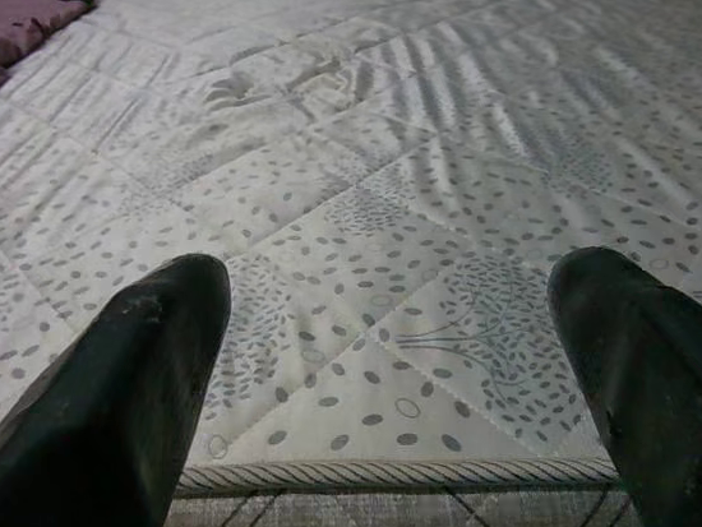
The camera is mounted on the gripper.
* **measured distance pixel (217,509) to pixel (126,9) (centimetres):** 75.2
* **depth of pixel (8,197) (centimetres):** 37.9
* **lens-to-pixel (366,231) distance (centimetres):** 31.9
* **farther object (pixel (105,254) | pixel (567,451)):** pixel (105,254)
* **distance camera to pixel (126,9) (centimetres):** 73.6
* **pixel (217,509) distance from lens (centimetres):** 20.6
